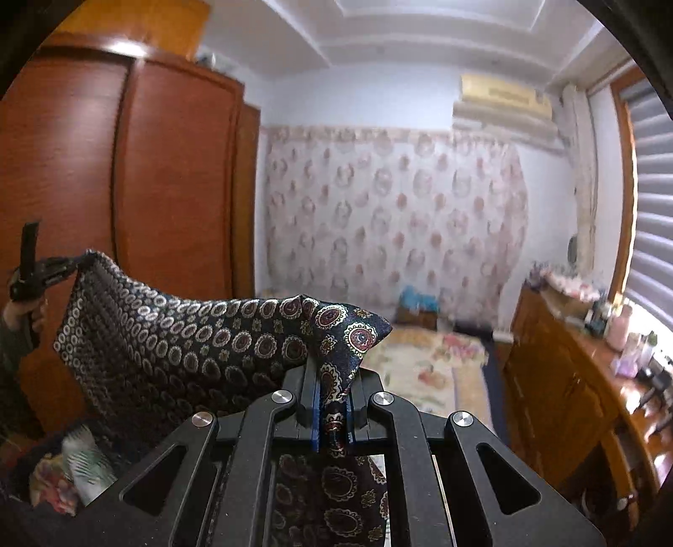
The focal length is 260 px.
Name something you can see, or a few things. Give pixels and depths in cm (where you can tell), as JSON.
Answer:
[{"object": "floral cover", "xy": [425, 366], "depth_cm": 110.9}, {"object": "garment", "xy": [177, 341]}]

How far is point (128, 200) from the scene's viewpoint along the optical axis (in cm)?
76.0

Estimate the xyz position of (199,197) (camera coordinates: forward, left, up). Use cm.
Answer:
(113.7, 65.5, 41.0)

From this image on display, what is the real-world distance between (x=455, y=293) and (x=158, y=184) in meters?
2.064

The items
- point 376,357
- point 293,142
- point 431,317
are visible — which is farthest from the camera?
point 293,142

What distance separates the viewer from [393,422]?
0.066m

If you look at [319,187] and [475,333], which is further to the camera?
[319,187]

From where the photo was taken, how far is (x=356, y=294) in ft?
7.236

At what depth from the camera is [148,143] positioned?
0.764 meters

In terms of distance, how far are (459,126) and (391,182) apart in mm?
735

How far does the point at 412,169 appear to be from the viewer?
1.795 m

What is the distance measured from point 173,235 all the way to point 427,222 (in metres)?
1.712

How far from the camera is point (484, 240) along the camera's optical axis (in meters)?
1.708

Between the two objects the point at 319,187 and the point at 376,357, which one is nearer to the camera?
the point at 376,357

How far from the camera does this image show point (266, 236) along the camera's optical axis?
7.796ft

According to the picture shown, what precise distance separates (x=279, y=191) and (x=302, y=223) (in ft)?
1.203

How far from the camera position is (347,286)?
222.0 centimetres

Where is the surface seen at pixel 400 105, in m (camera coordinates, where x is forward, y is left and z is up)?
(1.661, -0.551, 1.365)
